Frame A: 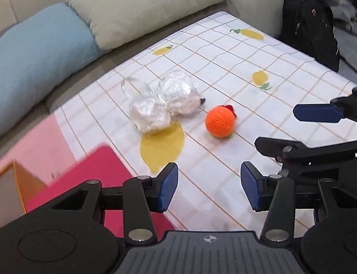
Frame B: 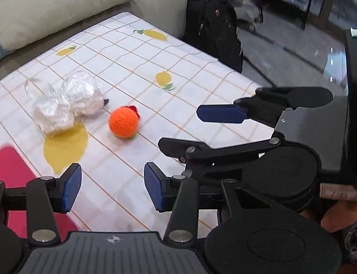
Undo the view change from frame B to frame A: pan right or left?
right

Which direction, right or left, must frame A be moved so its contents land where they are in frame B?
left

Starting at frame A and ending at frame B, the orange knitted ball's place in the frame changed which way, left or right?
left

